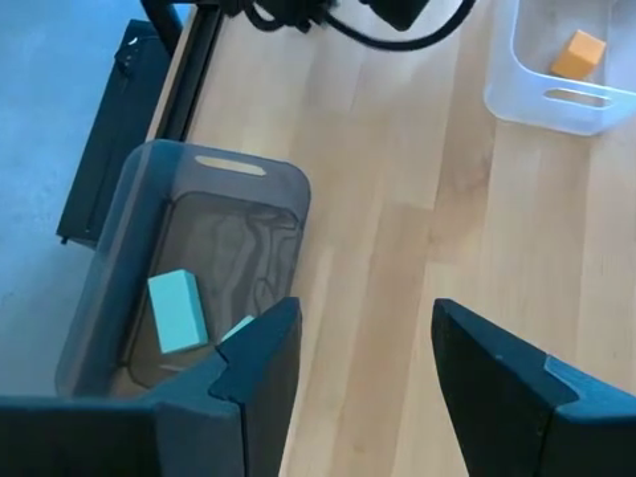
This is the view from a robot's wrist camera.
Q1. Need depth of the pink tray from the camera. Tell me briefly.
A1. No pink tray in view, so I can't say.

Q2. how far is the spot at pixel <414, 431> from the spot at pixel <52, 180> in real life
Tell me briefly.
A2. Straight line: 131.0 centimetres.

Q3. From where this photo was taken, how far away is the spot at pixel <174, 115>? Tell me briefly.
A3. It's about 41.3 centimetres away.

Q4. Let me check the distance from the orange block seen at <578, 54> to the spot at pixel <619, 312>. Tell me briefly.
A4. Just about 24.6 centimetres.

